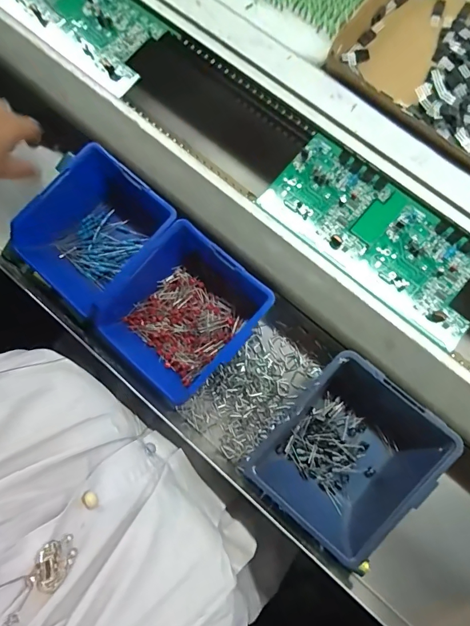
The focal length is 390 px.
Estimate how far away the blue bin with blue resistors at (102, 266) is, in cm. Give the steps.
Endpoints: (137, 178), (42, 278)
True span ≈ 13.8 cm
Span in pixels = √((137 − 42)² + (278 − 178)²) = 138 px
Distance = focal length × true span / span in pixels = 390 × 13.8 / 138 = 39.0 cm
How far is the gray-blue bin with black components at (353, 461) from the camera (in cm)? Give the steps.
Endpoints: (408, 395), (296, 523)
True span ≈ 14.8 cm
Span in pixels = √((408 − 296)² + (523 − 395)²) = 170 px
Distance = focal length × true span / span in pixels = 390 × 14.8 / 170 = 34.0 cm
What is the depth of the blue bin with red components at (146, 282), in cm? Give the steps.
Endpoints: (233, 259), (136, 371)
True span ≈ 14.2 cm
Span in pixels = √((233 − 136)² + (371 − 259)²) = 148 px
Distance = focal length × true span / span in pixels = 390 × 14.2 / 148 = 37.4 cm
